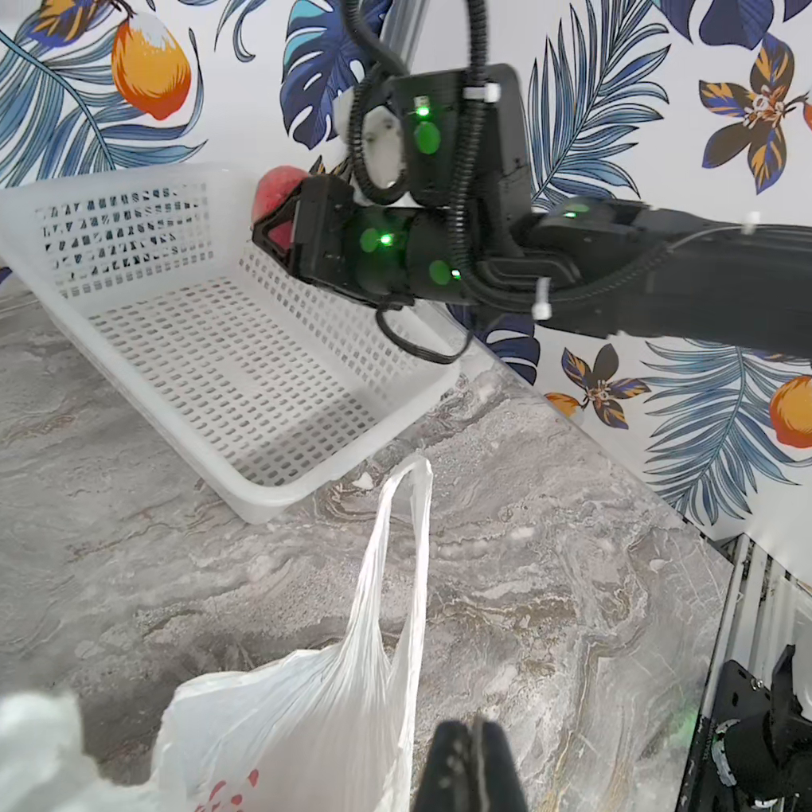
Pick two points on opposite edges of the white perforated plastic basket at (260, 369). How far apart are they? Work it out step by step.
Real span ≈ 34.4 cm
Opposite edges: (90, 175), (363, 458)
Span in the image = √((363 - 90)² + (458 - 175)²) = 393 px
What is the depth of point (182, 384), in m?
0.511
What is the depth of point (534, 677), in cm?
49.2
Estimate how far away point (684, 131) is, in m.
0.573
